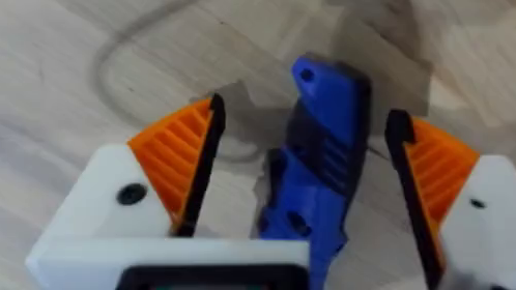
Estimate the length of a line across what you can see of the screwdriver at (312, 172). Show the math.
Actual size ≈ 5.0 cm
Edges: (270, 163), (357, 183)
Size in pixels = √((357 − 270)² + (183 − 163)²) = 89 px
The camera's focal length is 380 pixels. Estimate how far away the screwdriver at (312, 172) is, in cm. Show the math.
Distance = focal length × actual size ÷ size in pixels = 380 × 5.0 ÷ 89 = 21.3 cm
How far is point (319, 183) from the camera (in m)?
0.20
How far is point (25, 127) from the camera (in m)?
0.23
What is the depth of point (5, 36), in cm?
21.5
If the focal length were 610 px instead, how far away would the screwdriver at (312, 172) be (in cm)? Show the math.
Distance = focal length × actual size ÷ size in pixels = 610 × 5.0 ÷ 89 = 34.3 cm
